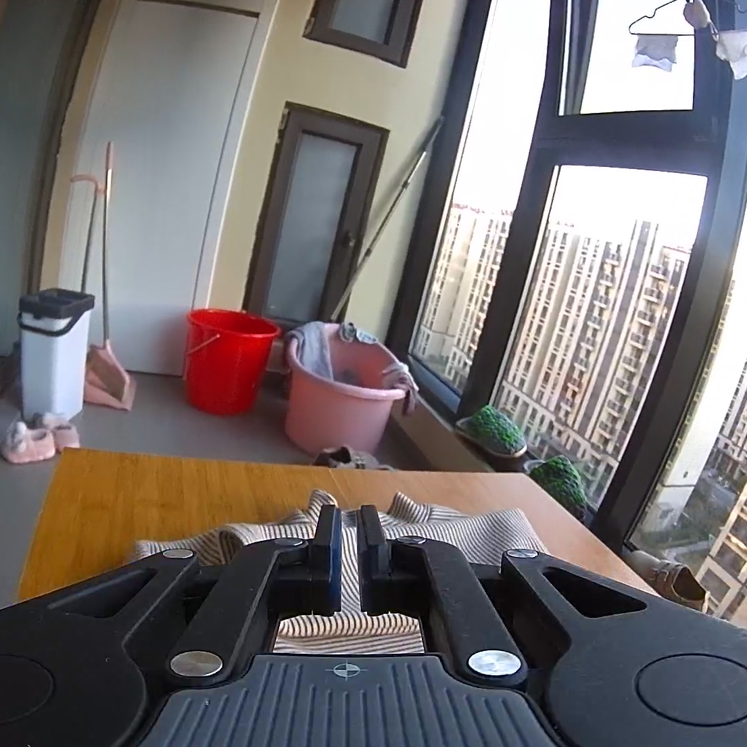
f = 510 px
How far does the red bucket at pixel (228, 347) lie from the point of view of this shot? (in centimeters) about 167.9 centimeters
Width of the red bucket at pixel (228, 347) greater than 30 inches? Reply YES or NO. NO
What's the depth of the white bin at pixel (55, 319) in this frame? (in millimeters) about 1246 millimeters
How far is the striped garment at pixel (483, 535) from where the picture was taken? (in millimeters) about 404 millimeters
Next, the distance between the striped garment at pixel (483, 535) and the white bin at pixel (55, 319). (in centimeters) about 130.1 centimeters
